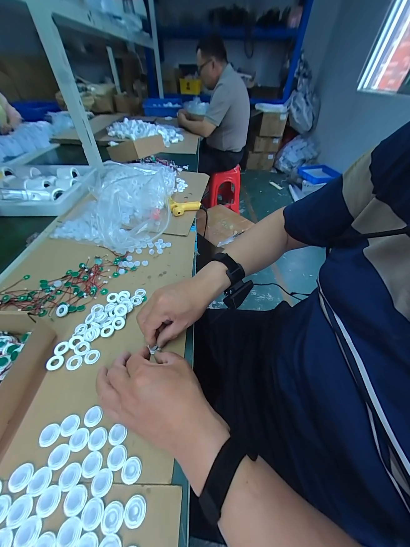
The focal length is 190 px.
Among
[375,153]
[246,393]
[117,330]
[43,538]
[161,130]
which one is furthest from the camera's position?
[161,130]

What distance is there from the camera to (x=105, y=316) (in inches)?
14.12

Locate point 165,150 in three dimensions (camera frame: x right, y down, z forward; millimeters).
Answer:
(-235, -726, 1108)

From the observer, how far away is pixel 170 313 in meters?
0.292

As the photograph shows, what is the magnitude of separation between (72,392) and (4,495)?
0.104m

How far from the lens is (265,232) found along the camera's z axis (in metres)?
0.397

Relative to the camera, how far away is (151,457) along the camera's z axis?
0.238 meters

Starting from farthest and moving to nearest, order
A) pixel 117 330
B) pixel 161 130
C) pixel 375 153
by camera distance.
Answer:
pixel 161 130 > pixel 117 330 > pixel 375 153

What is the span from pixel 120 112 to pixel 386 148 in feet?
7.745

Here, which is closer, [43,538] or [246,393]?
[43,538]

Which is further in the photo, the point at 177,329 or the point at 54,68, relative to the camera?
the point at 54,68

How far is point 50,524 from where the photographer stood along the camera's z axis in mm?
197

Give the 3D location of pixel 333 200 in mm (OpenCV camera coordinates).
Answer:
(210, -119, 307)

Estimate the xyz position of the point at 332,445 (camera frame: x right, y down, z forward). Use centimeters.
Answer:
(17.1, 23.1, 25.3)

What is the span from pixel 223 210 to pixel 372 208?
43.19 inches

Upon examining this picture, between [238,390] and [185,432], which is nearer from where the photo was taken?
[185,432]

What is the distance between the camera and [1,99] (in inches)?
49.66

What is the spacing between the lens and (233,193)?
2.138 meters

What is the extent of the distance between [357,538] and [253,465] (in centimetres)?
25.2

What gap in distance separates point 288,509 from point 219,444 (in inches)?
2.87

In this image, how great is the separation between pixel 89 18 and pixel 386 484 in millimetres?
1520

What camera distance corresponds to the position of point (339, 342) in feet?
0.827

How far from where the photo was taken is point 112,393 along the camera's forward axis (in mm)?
249
